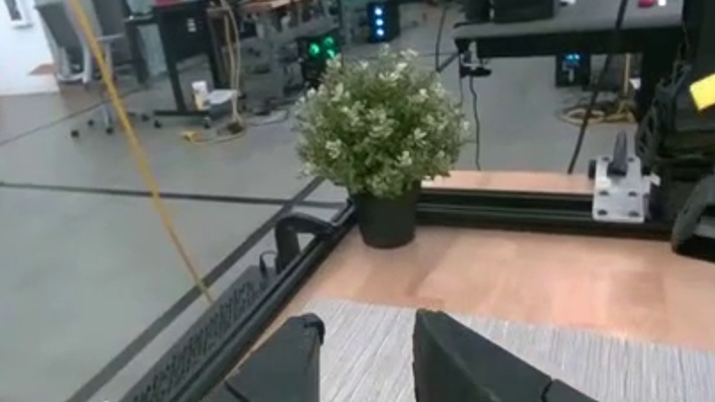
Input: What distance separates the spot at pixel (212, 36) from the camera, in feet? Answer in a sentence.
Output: The distance from the camera to the spot at pixel (212, 36) is 14.6 feet.
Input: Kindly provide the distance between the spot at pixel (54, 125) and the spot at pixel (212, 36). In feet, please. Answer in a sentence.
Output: The spot at pixel (54, 125) and the spot at pixel (212, 36) are 6.2 feet apart.
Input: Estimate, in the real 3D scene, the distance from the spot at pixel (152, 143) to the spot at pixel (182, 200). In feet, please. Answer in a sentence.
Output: The vector from the spot at pixel (152, 143) to the spot at pixel (182, 200) has a length of 4.4 feet.
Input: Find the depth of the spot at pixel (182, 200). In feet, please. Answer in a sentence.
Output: Along the camera's viewing axis, the spot at pixel (182, 200) is 10.7 feet out.
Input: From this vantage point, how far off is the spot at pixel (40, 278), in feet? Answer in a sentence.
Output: In this image, the depth of the spot at pixel (40, 278) is roughly 8.4 feet.
